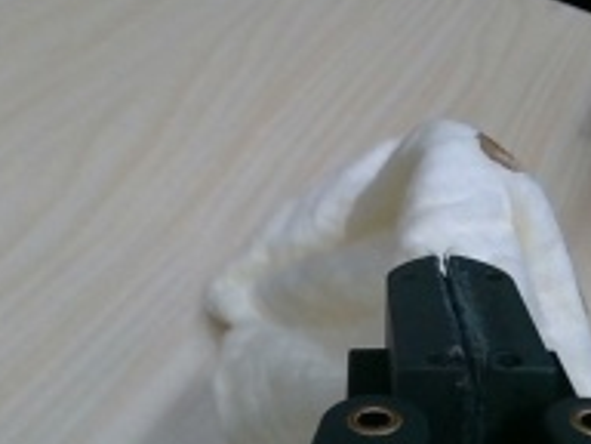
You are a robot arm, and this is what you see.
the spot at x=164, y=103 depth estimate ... 300 millimeters
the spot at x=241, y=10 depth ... 355 millimeters
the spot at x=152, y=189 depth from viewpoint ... 264 millimeters
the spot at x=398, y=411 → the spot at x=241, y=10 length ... 313 millimeters
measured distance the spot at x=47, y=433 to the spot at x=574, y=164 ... 232 millimeters
